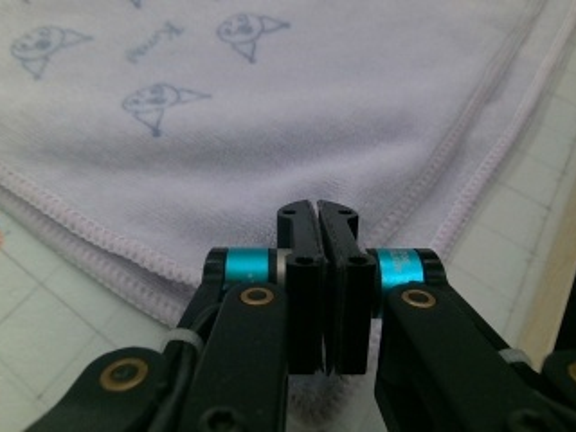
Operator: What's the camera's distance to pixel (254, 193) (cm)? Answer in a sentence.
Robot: Relative to the camera, pixel (254, 193) sits at a depth of 11.8 centimetres.
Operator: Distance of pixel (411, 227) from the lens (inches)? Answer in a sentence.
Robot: From the lens, pixel (411, 227) is about 4.6 inches away.
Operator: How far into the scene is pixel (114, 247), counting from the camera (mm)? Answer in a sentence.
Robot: The z-distance from the camera to pixel (114, 247) is 117 millimetres.
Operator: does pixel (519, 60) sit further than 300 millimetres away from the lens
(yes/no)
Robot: No.
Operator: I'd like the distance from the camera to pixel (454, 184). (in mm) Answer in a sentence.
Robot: Pixel (454, 184) appears at a camera distance of 142 millimetres.
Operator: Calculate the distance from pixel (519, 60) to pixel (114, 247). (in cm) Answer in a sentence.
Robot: The straight-line distance between pixel (519, 60) and pixel (114, 247) is 18.8 centimetres.
